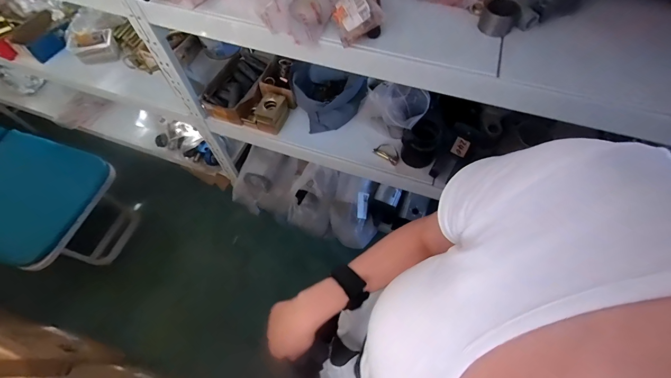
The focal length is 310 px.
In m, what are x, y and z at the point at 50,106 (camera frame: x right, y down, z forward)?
(-1.311, -0.378, 1.404)

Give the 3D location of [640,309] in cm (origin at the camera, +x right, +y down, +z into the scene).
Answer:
(13.3, 5.3, 13.3)

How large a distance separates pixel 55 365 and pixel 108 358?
0.210 meters

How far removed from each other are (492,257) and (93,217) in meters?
1.611

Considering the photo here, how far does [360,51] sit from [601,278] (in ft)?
1.524

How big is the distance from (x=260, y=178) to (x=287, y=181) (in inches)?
4.46

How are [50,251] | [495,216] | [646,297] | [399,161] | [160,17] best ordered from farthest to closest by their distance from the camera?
1. [50,251]
2. [399,161]
3. [160,17]
4. [495,216]
5. [646,297]

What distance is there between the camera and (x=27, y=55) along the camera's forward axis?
3.186ft

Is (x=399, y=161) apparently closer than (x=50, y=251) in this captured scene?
Yes

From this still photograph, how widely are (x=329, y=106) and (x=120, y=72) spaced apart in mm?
734

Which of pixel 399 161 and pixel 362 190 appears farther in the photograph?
pixel 362 190

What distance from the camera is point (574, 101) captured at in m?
0.456

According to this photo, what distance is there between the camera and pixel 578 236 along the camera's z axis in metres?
0.156

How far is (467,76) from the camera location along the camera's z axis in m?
0.496

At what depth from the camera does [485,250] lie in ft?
0.644

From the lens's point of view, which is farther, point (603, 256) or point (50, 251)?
point (50, 251)

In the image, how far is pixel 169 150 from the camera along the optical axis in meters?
1.234

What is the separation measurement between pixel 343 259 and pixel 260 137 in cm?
72.5

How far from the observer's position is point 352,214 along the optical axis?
1.019 metres

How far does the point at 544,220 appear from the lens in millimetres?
168

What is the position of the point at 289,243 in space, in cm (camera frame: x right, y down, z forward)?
(-22.8, 27.0, 150.5)

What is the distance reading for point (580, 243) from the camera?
6.06 inches

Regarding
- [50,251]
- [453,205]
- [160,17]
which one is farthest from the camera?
[50,251]
